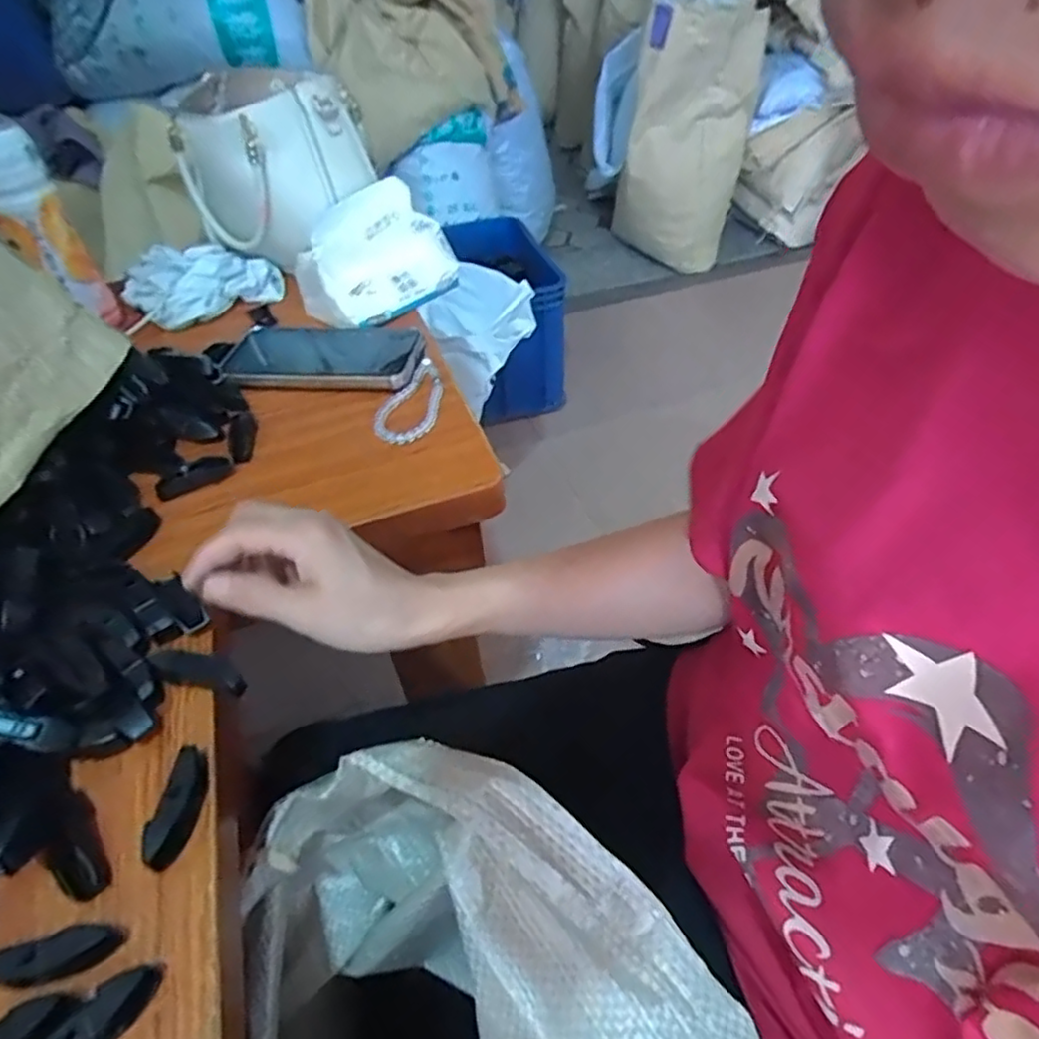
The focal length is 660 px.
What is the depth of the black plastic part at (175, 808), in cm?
30.2
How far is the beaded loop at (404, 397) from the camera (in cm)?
53.7
